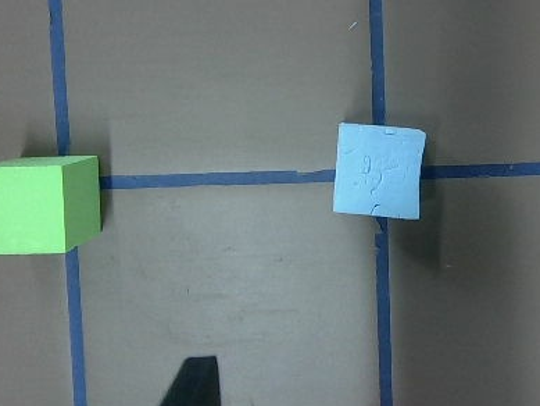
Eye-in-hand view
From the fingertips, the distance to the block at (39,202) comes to 38 centimetres.
